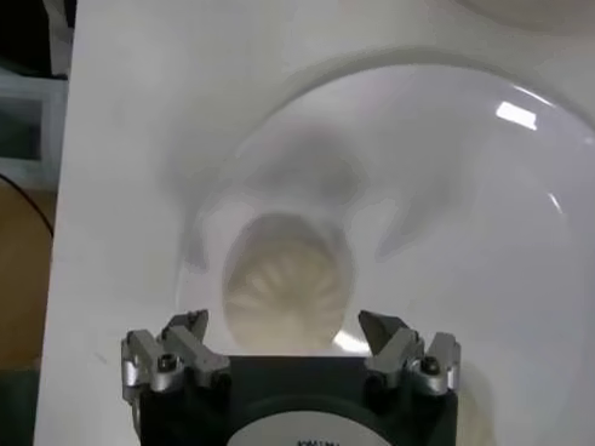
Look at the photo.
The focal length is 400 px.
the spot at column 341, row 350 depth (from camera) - 27.9 cm
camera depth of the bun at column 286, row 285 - 26.8 cm
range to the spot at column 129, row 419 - 27.0 cm
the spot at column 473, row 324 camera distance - 28.4 cm
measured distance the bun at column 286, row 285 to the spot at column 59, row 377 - 17.5 cm
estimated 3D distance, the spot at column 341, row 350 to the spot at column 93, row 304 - 17.8 cm
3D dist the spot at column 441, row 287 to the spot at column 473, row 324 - 3.4 cm
